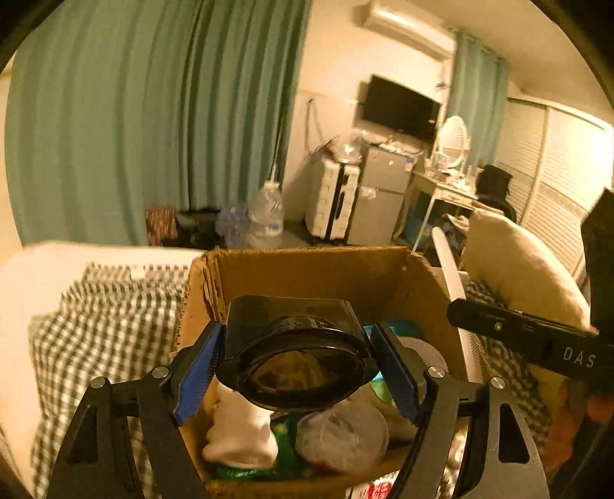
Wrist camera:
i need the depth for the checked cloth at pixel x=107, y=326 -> 253 mm.
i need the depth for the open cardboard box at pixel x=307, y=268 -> 283 mm.
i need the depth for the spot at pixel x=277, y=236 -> 1636 mm.
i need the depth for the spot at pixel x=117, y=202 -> 933 mm.
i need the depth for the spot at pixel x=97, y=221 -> 780 mm.
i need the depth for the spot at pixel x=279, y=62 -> 1376 mm.
